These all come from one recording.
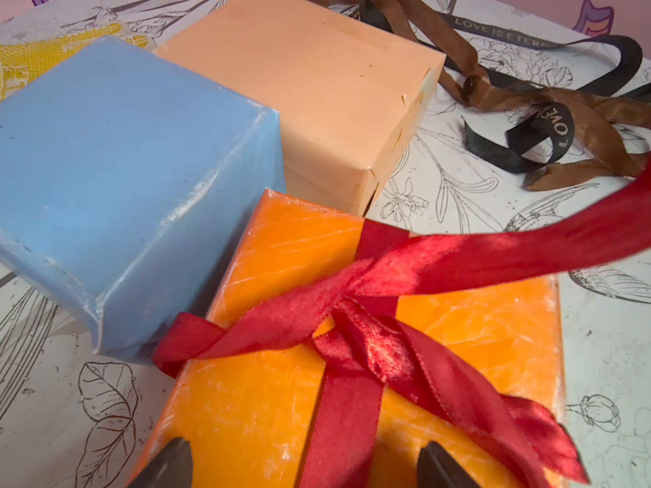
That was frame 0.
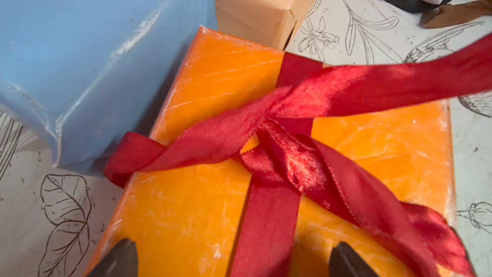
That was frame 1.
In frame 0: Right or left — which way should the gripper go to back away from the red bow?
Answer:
left
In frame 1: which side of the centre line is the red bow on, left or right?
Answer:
right
